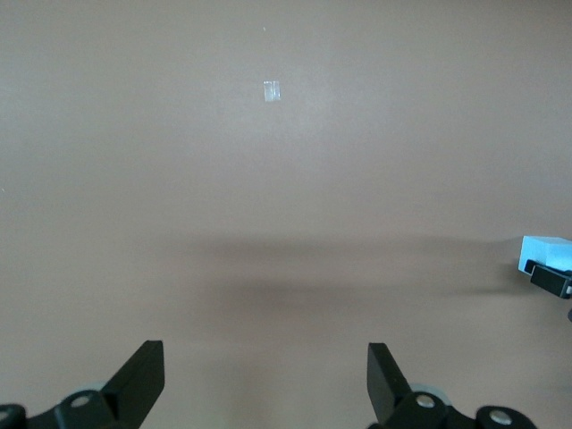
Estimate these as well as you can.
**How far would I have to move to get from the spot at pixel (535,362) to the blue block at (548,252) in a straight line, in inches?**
9.2 in

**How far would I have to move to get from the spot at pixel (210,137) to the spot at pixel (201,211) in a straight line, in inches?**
4.8 in

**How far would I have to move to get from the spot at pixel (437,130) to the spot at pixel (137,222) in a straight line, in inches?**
20.3 in

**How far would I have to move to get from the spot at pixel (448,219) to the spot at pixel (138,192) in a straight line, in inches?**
20.4 in

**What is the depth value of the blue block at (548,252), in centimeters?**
53.6 cm

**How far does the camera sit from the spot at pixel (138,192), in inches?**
22.6 in

